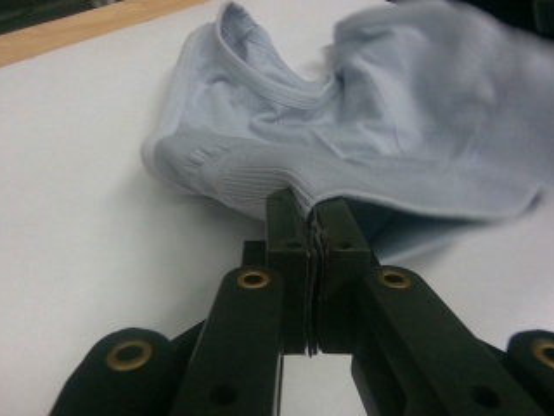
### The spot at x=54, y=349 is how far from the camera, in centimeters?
It's roughly 18.0 centimeters from the lens.

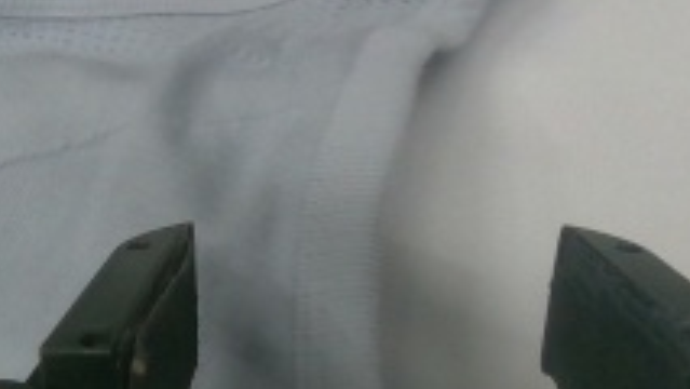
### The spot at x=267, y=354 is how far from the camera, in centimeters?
It's roughly 13.2 centimeters from the lens.

